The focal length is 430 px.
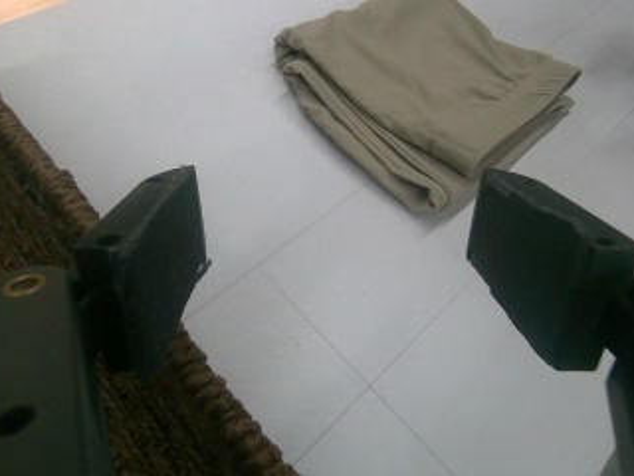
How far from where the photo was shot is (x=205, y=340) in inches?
8.94

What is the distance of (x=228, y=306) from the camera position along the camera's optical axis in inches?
9.37

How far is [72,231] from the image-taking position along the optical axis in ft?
0.42

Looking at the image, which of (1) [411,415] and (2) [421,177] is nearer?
(1) [411,415]

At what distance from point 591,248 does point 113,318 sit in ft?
0.28

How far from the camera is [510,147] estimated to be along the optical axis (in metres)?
0.31

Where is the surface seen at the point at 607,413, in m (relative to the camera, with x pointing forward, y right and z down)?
(0.233, 0.156, 0.094)

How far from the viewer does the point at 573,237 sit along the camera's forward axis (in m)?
0.08

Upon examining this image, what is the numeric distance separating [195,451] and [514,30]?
431 mm

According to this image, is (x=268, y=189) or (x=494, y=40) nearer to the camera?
(x=268, y=189)

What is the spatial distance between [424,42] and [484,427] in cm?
28.9

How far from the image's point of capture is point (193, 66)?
0.34 m

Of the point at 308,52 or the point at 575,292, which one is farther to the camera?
the point at 308,52

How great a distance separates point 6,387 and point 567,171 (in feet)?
1.17

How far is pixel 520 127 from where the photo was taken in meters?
0.30

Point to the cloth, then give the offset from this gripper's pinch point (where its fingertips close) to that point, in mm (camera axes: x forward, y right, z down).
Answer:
[426, 94], offset (208, 78, -100)

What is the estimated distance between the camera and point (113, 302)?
0.246 ft

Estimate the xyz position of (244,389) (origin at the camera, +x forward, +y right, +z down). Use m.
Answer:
(0.217, -0.037, 0.077)
